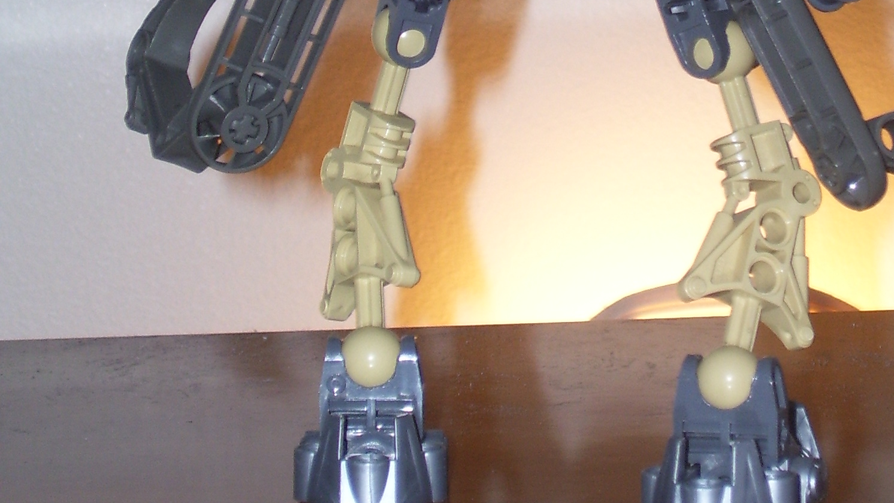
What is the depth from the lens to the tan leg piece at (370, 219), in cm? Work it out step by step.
Opposite edges: (379, 11), (379, 386)
True span parallel to the image plane ≈ 6.0 cm
Span in the image = 386 - 11 = 375 px
Focal length ≈ 3650 px
Distance = focal length × true span / span in the image = 3650 × 6.0 / 375 = 58.4 cm
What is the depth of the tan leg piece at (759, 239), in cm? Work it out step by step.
Opposite edges: (735, 21), (714, 407)
True span parallel to the image plane ≈ 5.9 cm
Span in the image = √((735 - 714)² + (407 - 21)²) = 387 px
Distance = focal length × true span / span in the image = 3650 × 5.9 / 387 = 55.6 cm
